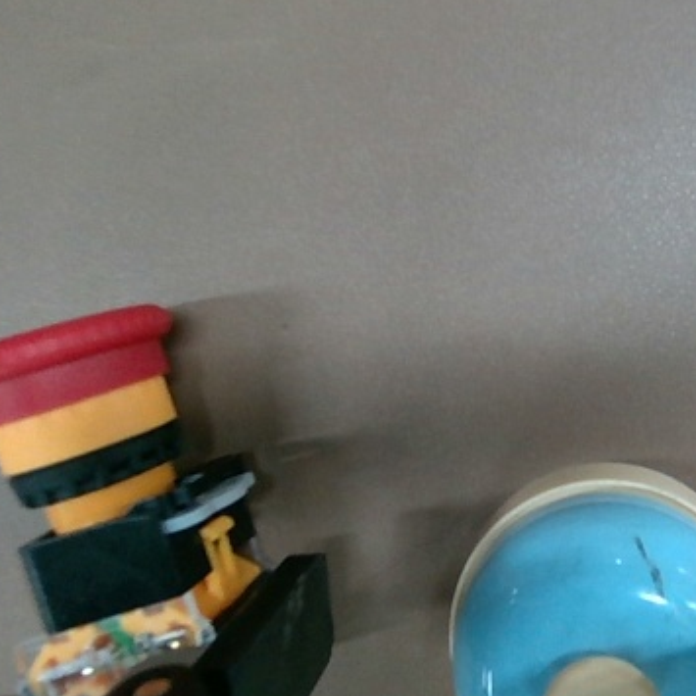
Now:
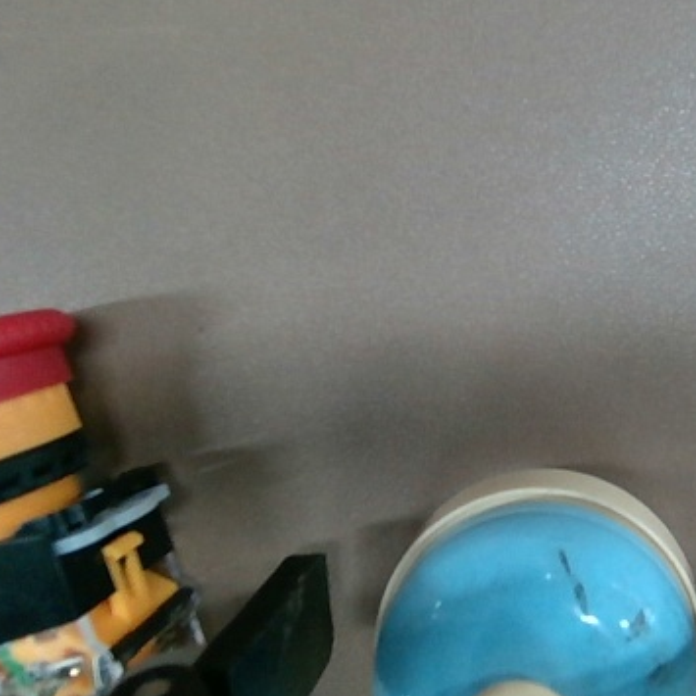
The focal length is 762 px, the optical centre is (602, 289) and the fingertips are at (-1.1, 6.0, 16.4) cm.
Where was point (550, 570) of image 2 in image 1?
[625, 555]
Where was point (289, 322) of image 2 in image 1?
[367, 320]
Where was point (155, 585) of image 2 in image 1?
[242, 567]
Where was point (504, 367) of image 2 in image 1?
[572, 366]
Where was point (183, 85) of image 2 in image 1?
[272, 94]
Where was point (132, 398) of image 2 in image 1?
[222, 390]
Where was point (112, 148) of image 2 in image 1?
[205, 153]
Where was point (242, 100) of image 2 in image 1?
[327, 110]
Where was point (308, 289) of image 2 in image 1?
[387, 289]
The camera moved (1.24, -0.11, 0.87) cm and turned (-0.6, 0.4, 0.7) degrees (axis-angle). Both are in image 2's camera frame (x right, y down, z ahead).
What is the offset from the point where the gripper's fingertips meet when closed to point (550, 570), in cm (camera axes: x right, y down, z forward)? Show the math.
In image 1: (625, 555)
Lens distortion: small
Corrected for the turn = (625, 555) rotated by (0.6, -0.4, -0.7) degrees = (623, 546)
Disparity in x = 623 - 550 = 73 px
Pixels from centre = 623 - 602 = 21 px
Depth = (focal length · move right - pixels from centre · move ahead) / disparity = (762 · 1.24 - 21 · 0.87) / 73 = (944.88 - 18.27) / 73 = 926.61 / 73 = 12.7 cm
Right of the camera = (x - centre x) · depth / focal length = (550 - 602) · 12.7 / 762 = -0.9 cm
Down from the camera = (y - centre y) · depth / focal length = (570 - 289) · 12.7 / 762 = 4.7 cm
Offset = (right, down, depth) - fingertips = (-0.9, 4.7, 12.7) - (-1.1, 6.0, 16.4) = (0.2, -1.3, -3.7) cm
If I closed now, would that point be between the fingertips? maybe
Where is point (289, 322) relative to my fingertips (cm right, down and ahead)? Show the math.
In image 1: (367, 320)
Lens distortion: small
Corrected for the turn = (367, 320) rotated by (0.6, -0.4, -0.7) degrees = (362, 315)
Disparity in x = 362 - 289 = 73 px
Pixels from centre = 362 - 602 = -240 px
Depth = (focal length · move right - pixels from centre · move ahead) / disparity = (762 · 1.24 - (-240) · 0.87) / 73 = (944.88 - (-208.8)) / 73 = 1153.68 / 73 = 15.8 cm
Right of the camera = (x - centre x) · depth / focal length = (289 - 602) · 15.8 / 762 = -6.5 cm
Down from the camera = (y - centre y) · depth / focal length = (322 - 289) · 15.8 / 762 = 0.7 cm
Offset = (right, down, depth) - fingertips = (-6.5, 0.7, 15.8) - (-1.1, 6.0, 16.4) = (-5.4, -5.3, -0.6) cm
If I closed now, would that point be between the fingertips? no
